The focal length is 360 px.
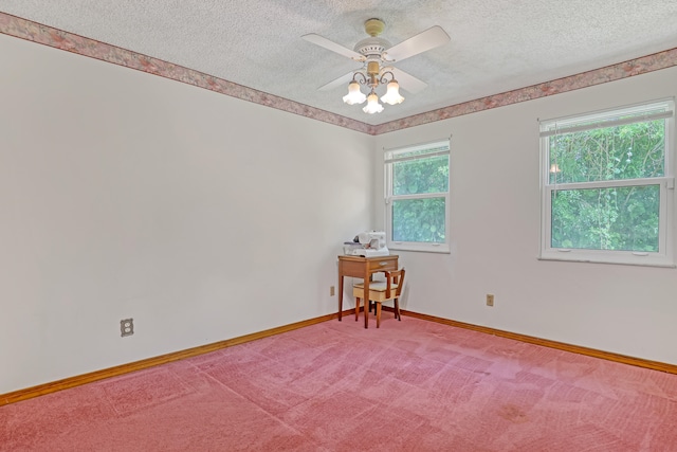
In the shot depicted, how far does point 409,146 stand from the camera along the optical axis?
4266 mm

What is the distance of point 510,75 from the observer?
122 inches

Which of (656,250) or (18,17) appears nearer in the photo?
(18,17)

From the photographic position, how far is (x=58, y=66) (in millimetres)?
2400

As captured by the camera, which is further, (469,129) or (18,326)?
(469,129)

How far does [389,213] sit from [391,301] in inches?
42.6

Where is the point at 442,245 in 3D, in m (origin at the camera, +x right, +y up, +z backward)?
(1.16, -0.21, -4.02)

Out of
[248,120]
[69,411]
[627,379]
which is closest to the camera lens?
[69,411]

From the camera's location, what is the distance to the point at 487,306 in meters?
3.61

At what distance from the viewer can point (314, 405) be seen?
2.19 meters

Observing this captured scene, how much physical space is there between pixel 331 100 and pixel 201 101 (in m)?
1.28

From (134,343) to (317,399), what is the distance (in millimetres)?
1481

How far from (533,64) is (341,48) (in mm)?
1726

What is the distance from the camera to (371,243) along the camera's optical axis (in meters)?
4.03

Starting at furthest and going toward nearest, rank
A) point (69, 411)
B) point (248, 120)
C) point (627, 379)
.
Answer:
point (248, 120) > point (627, 379) > point (69, 411)

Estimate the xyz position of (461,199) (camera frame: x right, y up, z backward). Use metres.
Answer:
(1.30, 0.28, -3.81)

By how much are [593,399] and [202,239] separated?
3.03 m

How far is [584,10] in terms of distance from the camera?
2.12 meters

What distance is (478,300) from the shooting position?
3.67 meters

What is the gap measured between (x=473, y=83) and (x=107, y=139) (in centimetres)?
303

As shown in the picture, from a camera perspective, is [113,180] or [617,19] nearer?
[617,19]

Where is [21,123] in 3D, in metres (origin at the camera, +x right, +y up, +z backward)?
(-1.99, 0.64, -2.27)

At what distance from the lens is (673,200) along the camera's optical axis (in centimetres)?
266
